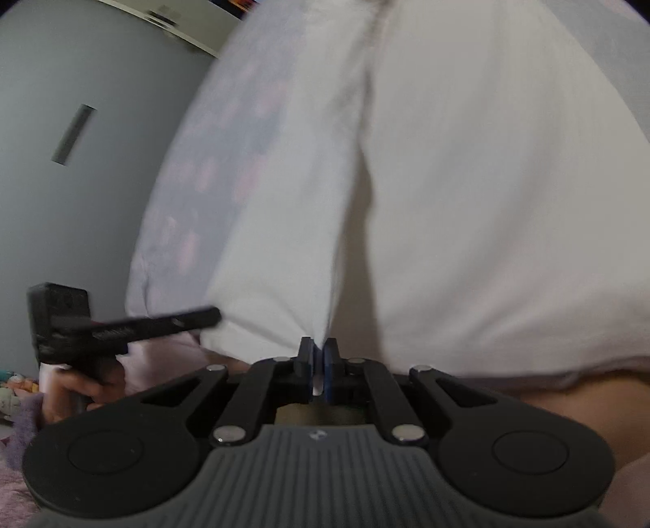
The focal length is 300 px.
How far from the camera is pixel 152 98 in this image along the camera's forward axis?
153.9 centimetres

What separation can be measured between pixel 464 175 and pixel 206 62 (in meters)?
2.449

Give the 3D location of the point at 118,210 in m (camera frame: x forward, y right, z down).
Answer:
(1.441, -1.158, -0.374)

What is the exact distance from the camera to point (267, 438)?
5.5 cm

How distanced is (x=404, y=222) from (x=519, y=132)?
99 mm

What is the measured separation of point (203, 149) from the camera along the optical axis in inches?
25.52

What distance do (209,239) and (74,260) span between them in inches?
56.69

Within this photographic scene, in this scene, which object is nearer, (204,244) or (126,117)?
(204,244)

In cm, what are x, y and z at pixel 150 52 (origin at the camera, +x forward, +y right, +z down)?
(147.3, -121.0, -158.5)

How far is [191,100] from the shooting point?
1.739 m

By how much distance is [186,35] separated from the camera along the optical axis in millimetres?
1537

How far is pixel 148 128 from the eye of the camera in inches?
60.74

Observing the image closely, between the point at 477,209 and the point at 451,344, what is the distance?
0.262ft

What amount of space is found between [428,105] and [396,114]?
0.092 feet

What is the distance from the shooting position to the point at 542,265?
0.374 feet

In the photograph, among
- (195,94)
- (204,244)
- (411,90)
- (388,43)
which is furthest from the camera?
(195,94)

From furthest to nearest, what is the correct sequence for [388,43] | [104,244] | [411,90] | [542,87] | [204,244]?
1. [104,244]
2. [204,244]
3. [388,43]
4. [411,90]
5. [542,87]

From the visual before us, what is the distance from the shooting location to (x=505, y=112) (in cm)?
15.4

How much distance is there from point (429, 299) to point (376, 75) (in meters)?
0.213

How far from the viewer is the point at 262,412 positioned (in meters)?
0.067

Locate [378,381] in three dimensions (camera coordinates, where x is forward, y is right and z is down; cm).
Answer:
(8.5, 1.7, 3.1)

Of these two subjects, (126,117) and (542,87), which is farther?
(126,117)

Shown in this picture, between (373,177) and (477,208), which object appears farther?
(373,177)
